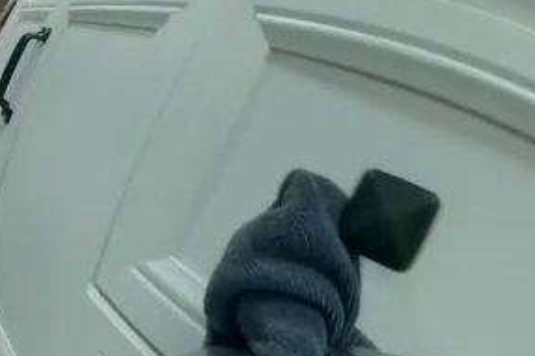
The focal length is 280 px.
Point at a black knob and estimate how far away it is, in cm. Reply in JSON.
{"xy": [392, 219], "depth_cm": 8.8}
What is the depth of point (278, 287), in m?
0.10
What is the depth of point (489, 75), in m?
0.09
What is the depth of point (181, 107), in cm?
13.9
